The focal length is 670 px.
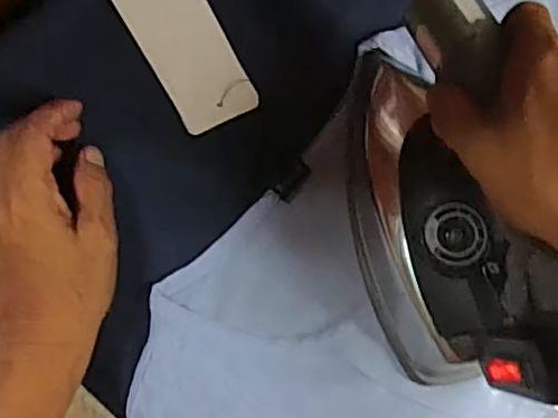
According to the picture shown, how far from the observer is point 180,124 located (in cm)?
38.9

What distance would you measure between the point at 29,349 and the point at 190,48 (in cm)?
19.0

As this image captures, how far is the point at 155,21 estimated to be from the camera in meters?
0.40

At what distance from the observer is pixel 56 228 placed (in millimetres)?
326

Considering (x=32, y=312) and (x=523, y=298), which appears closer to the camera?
(x=523, y=298)

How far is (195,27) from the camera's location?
1.314ft

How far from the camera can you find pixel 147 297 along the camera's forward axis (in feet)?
1.19

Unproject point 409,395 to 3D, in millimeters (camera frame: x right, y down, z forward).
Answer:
(75, 106, 370)

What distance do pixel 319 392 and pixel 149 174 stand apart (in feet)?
0.51

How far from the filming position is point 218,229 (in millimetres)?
379

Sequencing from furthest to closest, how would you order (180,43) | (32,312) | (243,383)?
(180,43)
(243,383)
(32,312)

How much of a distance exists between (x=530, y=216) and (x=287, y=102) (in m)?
0.19

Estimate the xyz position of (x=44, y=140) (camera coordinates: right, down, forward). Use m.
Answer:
(-0.114, -0.033, 0.333)

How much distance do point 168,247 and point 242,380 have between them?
8.4 cm

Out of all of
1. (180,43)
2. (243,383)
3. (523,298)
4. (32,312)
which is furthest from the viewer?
(180,43)

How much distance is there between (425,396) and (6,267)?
0.766 ft

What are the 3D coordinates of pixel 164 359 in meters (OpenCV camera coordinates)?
(-0.061, 0.082, 0.357)

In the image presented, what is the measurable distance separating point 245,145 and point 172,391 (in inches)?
5.67

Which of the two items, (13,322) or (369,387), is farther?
(369,387)

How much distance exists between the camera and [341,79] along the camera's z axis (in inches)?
15.82

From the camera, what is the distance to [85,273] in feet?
1.08

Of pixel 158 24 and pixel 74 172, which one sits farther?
pixel 158 24

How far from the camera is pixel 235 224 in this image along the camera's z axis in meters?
0.38
